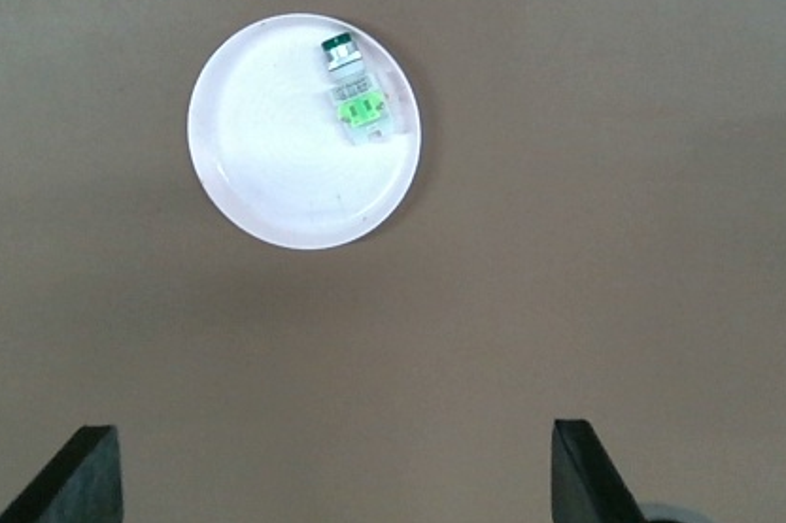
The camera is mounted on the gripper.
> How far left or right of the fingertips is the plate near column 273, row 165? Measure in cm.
Left 8.3cm
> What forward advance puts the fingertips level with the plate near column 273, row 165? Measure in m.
Approx. 0.431m
